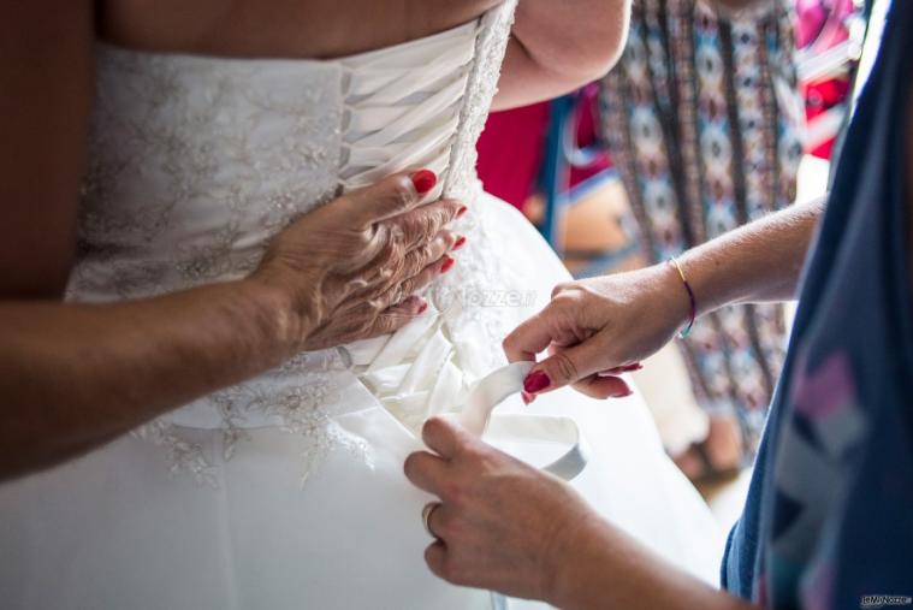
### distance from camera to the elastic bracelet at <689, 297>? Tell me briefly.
Estimated at 109.5 cm.

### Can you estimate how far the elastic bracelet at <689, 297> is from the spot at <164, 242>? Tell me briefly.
Just about 40.1 cm.

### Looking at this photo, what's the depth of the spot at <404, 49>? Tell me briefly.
97.6 cm.

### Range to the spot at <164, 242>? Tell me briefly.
Its depth is about 98.0 cm.

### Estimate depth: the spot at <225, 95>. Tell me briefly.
93.1 cm from the camera.

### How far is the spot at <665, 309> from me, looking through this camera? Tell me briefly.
It's roughly 109.0 cm from the lens.

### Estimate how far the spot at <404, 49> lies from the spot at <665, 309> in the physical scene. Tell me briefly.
Roughly 28.9 cm in a straight line.

